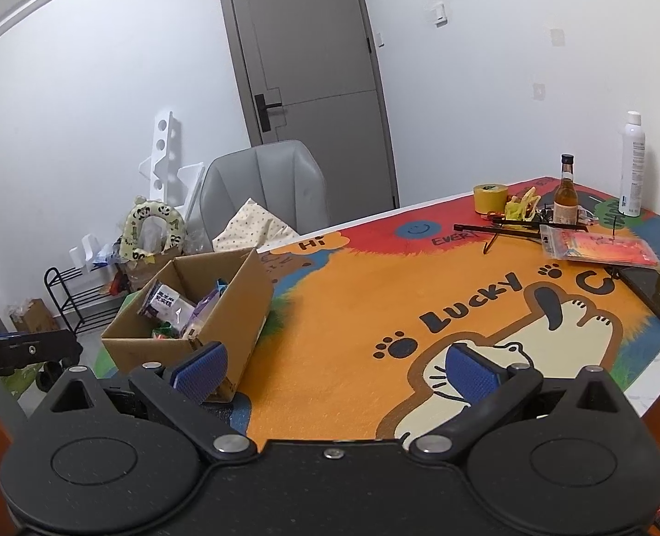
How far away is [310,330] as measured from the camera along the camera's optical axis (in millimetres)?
459

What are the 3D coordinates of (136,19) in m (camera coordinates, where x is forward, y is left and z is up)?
(1.426, 1.178, 1.492)

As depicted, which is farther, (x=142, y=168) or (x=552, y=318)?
(x=142, y=168)

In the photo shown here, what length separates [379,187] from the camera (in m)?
2.268

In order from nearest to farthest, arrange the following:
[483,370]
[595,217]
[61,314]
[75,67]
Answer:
[483,370], [595,217], [75,67], [61,314]

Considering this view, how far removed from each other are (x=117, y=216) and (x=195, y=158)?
641mm

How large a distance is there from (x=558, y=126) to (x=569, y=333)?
786mm

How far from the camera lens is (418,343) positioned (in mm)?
394

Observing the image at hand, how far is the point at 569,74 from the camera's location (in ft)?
2.208

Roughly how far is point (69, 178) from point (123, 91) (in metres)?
0.662

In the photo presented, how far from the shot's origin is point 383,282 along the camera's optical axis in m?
0.529

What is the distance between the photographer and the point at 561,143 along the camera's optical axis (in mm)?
812

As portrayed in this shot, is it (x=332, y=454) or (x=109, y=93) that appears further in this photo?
(x=109, y=93)

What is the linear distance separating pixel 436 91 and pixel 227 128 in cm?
121.0

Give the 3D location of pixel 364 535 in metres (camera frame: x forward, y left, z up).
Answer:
(0.037, -0.005, -0.037)

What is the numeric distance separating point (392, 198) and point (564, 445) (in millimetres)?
2371

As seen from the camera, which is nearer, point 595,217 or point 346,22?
point 595,217

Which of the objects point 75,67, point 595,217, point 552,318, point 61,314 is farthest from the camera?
point 61,314

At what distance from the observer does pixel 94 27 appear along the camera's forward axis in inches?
53.35

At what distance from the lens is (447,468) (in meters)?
0.050

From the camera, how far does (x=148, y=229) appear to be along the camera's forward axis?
1720 millimetres

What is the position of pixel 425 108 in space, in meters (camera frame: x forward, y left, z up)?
(1.563, -0.480, 0.805)

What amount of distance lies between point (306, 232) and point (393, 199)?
1.251 meters
